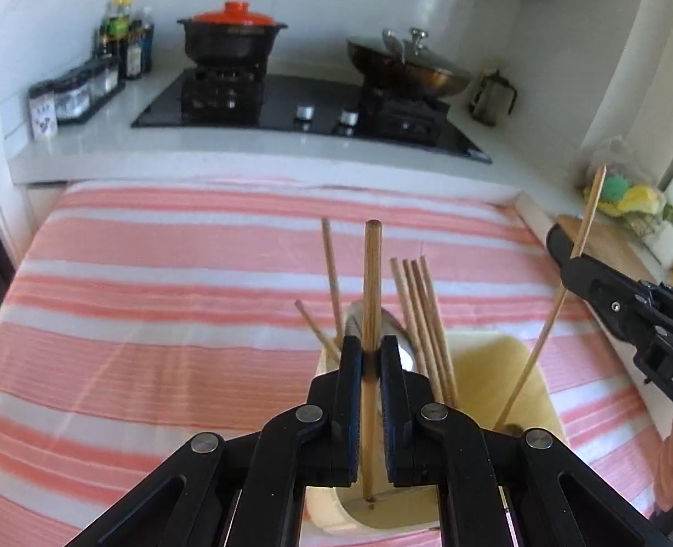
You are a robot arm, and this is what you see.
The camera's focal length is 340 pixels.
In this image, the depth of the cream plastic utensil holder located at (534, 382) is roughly 8 in.
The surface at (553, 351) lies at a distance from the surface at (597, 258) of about 8 in.
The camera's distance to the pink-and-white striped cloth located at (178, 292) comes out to 14 in.
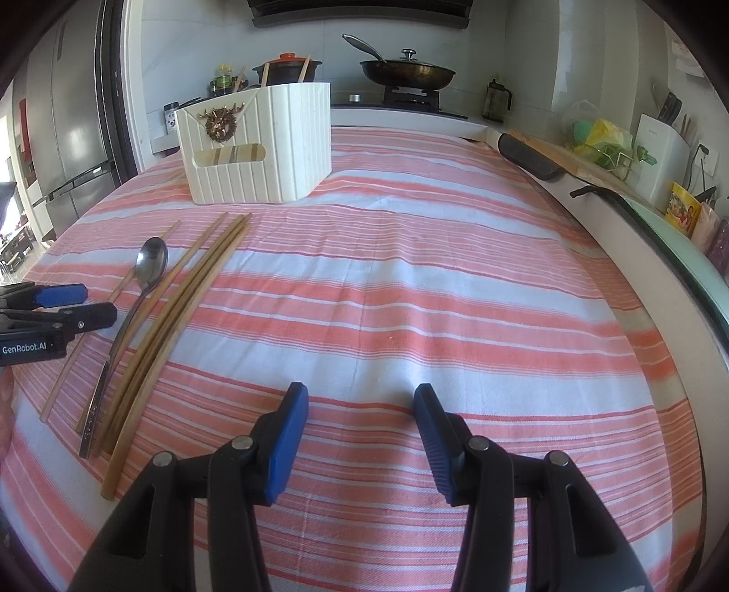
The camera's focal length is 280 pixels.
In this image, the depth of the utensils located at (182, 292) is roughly 7 in.
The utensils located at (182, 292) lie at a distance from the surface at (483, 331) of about 8 in.
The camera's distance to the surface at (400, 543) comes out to 3 in.
